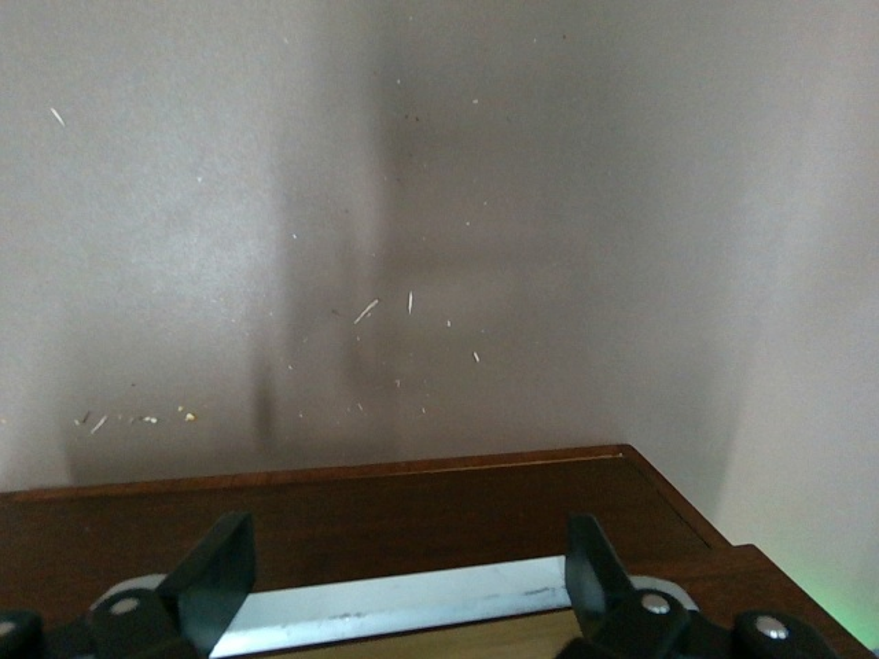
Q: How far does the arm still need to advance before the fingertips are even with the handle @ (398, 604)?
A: 0.8 centimeters
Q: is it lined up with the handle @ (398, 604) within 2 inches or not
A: Yes
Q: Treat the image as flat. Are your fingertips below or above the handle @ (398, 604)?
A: Above
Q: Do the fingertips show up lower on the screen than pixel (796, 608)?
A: No
